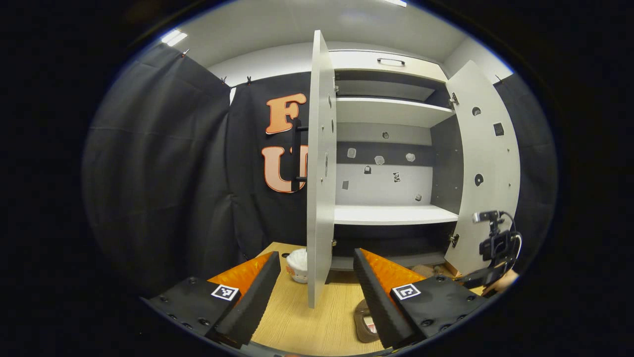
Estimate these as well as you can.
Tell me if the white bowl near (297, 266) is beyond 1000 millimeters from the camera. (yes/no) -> no
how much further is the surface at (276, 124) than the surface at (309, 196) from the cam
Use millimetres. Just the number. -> 773
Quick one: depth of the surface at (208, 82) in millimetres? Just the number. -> 842
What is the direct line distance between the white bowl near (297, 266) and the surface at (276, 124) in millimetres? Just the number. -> 968
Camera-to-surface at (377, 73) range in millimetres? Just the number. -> 473
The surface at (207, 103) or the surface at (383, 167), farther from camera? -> surface at (207, 103)
